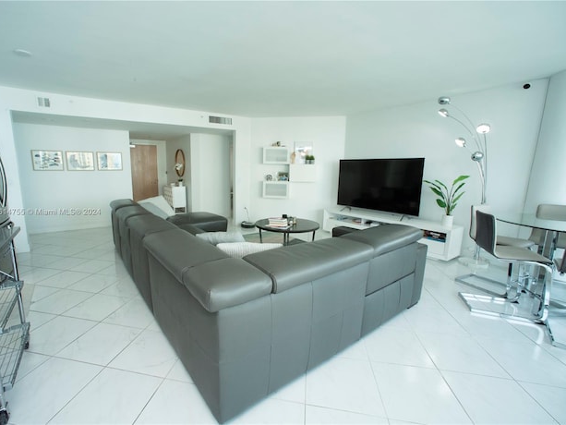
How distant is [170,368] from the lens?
5.85 feet

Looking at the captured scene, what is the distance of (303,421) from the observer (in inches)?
56.7

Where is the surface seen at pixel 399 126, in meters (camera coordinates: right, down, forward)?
(2.12, -1.57, 4.86)

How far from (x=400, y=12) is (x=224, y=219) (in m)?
3.75

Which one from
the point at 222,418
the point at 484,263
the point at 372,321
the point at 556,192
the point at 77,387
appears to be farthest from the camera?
the point at 484,263

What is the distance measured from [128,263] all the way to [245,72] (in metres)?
2.62

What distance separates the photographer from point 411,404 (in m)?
1.58

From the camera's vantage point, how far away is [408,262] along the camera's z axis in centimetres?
238

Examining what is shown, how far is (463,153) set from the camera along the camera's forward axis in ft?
13.6

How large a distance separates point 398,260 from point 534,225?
1.52 m

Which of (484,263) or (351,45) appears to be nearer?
(351,45)

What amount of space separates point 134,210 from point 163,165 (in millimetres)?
6089

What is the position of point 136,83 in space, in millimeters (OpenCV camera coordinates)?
(-1982, -1736, 3521)

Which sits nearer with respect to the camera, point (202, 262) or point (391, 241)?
point (202, 262)

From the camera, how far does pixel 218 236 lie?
2.28 meters

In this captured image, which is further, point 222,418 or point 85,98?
point 85,98

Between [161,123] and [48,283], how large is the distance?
3.21 meters

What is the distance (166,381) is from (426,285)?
9.49 feet

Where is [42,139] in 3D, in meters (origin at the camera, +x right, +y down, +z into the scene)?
(-4.59, -1.38, 4.95)

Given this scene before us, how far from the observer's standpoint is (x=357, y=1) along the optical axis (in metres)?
1.81

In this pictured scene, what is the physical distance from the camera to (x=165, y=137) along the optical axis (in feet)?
24.6

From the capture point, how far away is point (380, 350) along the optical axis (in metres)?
2.03

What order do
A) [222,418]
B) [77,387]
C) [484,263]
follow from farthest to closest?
[484,263], [77,387], [222,418]
